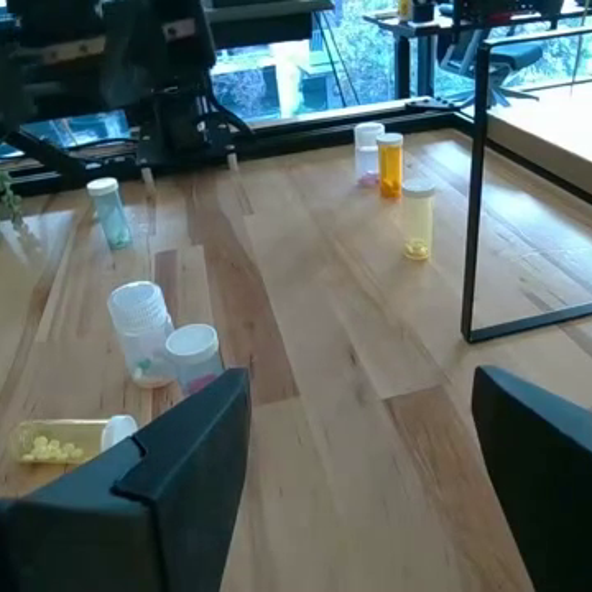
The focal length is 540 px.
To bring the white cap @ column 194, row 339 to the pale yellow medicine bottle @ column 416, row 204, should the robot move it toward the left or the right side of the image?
Right
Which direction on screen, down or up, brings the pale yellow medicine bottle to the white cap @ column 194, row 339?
Down
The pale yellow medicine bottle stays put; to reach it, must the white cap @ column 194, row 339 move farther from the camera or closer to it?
Farther
